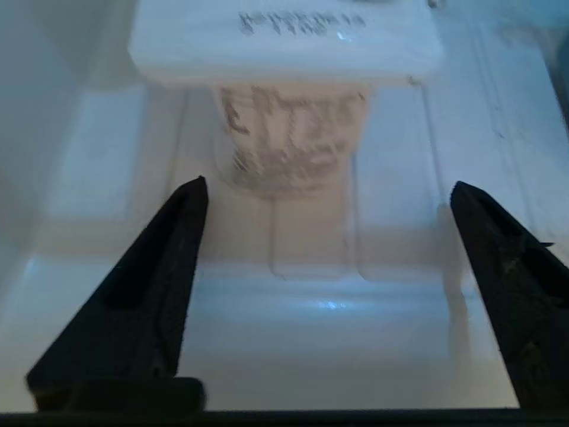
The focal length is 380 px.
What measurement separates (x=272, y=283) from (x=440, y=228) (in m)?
0.075

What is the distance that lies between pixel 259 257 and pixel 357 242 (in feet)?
0.132

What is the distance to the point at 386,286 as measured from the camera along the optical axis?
0.498 ft

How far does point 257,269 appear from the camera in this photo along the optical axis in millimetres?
149

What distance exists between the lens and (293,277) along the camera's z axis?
151 millimetres

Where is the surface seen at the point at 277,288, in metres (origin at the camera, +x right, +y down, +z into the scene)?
(-0.003, 0.029, 0.150)

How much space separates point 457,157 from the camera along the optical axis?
0.563 ft

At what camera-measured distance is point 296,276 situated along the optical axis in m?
0.152

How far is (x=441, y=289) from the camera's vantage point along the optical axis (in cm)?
14.6

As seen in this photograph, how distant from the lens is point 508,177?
0.175 meters

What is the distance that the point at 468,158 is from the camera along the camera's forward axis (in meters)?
0.173

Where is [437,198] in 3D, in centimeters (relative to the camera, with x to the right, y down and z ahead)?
(6.7, -0.7, 16.6)

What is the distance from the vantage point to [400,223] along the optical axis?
160mm

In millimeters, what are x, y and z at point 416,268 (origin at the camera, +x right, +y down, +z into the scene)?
(53, 22, 153)
